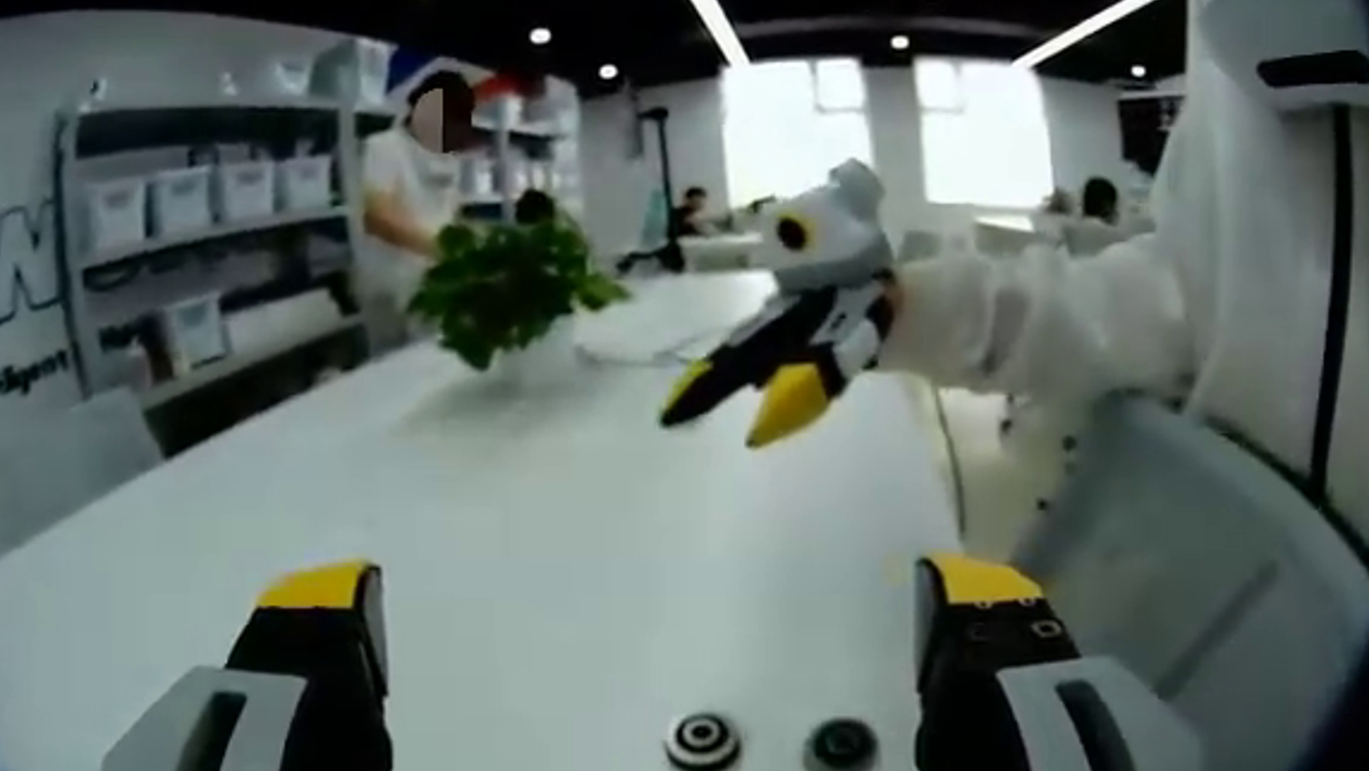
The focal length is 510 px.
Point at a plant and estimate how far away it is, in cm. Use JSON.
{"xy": [499, 283], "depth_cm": 76.0}
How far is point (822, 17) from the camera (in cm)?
376.6
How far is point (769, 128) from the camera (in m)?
4.978
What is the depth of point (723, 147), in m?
5.154
